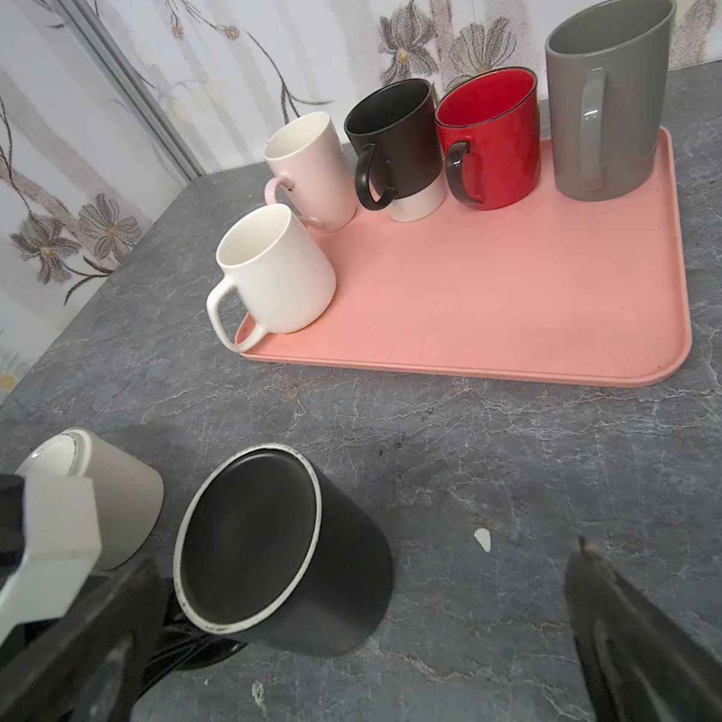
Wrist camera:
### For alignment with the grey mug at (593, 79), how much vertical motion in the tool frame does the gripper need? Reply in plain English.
Around 11.5 cm up, I think.

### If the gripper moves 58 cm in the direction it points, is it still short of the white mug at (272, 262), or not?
No.

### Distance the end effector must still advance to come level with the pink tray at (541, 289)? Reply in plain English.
Around 24.4 cm forward.

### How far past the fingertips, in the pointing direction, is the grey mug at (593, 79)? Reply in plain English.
I'd say 26.2 cm.

